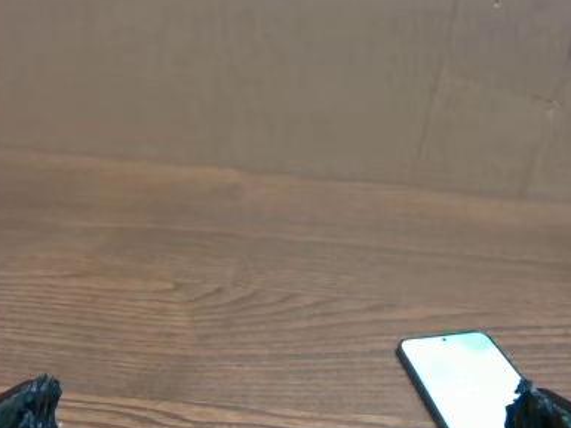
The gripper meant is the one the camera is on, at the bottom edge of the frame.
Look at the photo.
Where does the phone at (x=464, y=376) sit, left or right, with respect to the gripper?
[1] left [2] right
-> 2
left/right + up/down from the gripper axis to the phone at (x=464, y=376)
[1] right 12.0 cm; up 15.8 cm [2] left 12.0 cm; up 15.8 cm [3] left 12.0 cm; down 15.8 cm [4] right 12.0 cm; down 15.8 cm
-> 4
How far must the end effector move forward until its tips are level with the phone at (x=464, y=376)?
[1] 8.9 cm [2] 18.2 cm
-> 2
